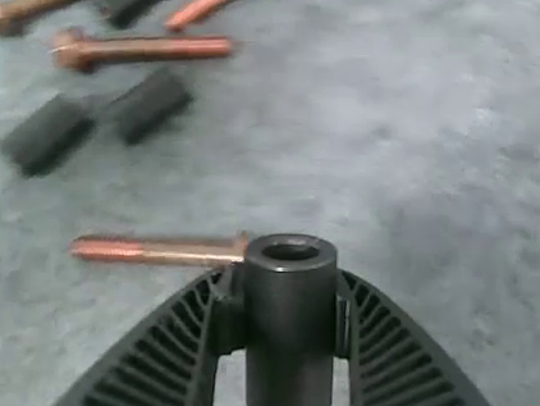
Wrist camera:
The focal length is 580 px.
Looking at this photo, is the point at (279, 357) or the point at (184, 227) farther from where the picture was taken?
point at (184, 227)
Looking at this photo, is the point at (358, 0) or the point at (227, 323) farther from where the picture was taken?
point at (358, 0)
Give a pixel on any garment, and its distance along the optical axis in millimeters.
no garment in view
